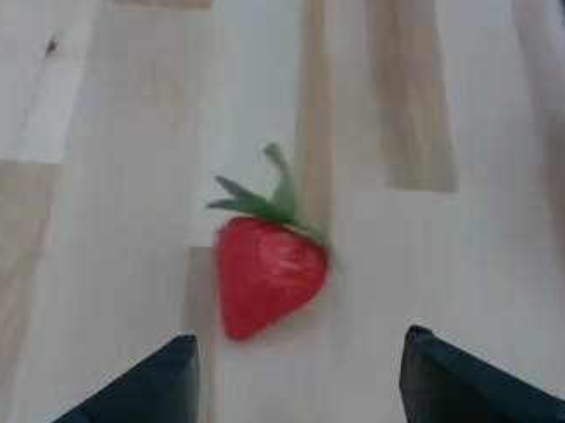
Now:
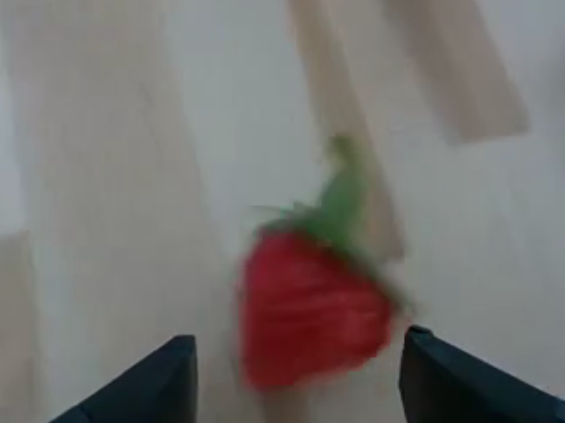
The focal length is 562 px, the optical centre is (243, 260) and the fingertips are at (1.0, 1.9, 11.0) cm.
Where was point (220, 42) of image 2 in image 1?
[243, 78]
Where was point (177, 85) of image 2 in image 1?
[201, 99]
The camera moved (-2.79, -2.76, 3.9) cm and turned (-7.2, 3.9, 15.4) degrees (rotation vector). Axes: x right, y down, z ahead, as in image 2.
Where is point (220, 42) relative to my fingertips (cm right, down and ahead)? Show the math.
In image 1: (243, 78)
Lens distortion: small
With the camera's turn undone = (243, 78) rotated by (7.2, -3.9, -15.4) degrees = (143, 8)
Parallax in x = 143 - 220 = -77 px
Pixels from centre = 143 - 243 = -100 px
Depth = (focal length * move right - pixels from centre * move ahead) / parallax = (562 * (-2.79) - (-100) * 3.9) / (-77) = (-1567.98 - (-390)) / (-77) = -1177.98 / (-77) = 15.3 cm
Right of the camera = (x - centre x) * depth / focal length = (220 - 243) * 15.3 / 562 = -0.6 cm
Down from the camera = (y - centre y) * depth / focal length = (42 - 260) * 15.3 / 562 = -5.9 cm
From the fingertips = (right, down, depth) - fingertips = (-0.6, -5.9, 15.3) - (1.0, 1.9, 11.0) = (-1.6, -7.8, 4.3) cm
Between the fingers? no
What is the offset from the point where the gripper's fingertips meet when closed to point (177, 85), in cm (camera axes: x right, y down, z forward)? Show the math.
In image 1: (201, 99)
Lens distortion: small
With the camera's turn undone = (201, 99) rotated by (7.2, -3.9, -15.4) degrees = (107, 42)
Parallax in x = 107 - 177 = -70 px
Pixels from centre = 107 - 243 = -136 px
Depth = (focal length * move right - pixels from centre * move ahead) / parallax = (562 * (-2.79) - (-136) * 3.9) / (-70) = (-1567.98 - (-530.4)) / (-70) = -1037.58 / (-70) = 14.8 cm
Right of the camera = (x - centre x) * depth / focal length = (177 - 243) * 14.8 / 562 = -1.7 cm
Down from the camera = (y - centre y) * depth / focal length = (85 - 260) * 14.8 / 562 = -4.6 cm
From the fingertips = (right, down, depth) - fingertips = (-1.7, -4.6, 14.8) - (1.0, 1.9, 11.0) = (-2.7, -6.5, 3.8) cm
Between the fingers? no
